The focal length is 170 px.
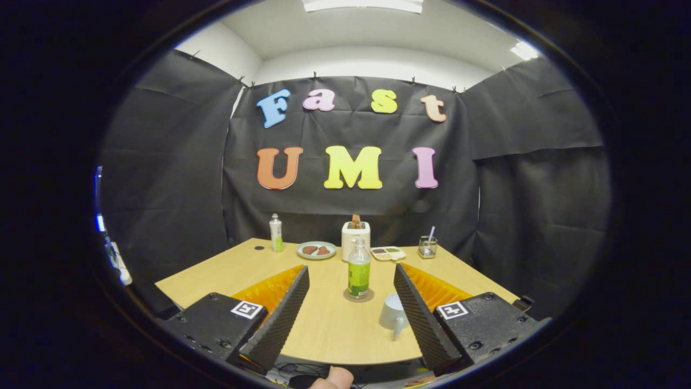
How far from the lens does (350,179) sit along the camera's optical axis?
1.030 meters

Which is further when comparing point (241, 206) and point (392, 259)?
point (241, 206)

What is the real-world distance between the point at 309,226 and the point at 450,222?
906mm

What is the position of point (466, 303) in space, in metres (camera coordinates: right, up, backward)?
(0.064, -0.067, -0.061)

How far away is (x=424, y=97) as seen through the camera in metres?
1.023

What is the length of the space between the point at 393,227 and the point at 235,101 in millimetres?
1636

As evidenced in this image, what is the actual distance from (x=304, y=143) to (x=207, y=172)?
69.9cm

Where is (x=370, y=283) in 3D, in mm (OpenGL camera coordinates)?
(70, -345, -538)

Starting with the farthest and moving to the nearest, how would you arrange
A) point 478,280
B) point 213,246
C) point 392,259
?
point 213,246 → point 392,259 → point 478,280

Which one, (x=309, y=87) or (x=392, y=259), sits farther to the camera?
(x=309, y=87)

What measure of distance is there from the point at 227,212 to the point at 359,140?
1.061 metres

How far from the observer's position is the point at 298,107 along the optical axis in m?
1.046

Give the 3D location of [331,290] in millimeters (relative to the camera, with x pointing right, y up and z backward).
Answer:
(-61, -342, -485)

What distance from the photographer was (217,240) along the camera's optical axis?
0.875 m

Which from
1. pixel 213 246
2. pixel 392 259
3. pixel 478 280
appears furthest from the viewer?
pixel 213 246

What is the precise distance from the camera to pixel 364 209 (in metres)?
1.010

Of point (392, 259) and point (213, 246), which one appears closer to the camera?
point (392, 259)

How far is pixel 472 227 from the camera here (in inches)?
38.69

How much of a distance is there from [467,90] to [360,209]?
1.415 meters

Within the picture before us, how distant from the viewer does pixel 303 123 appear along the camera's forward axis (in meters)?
1.046

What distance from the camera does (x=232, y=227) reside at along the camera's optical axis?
0.992 m

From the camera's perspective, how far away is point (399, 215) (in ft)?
3.309

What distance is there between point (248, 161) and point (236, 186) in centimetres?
20.9
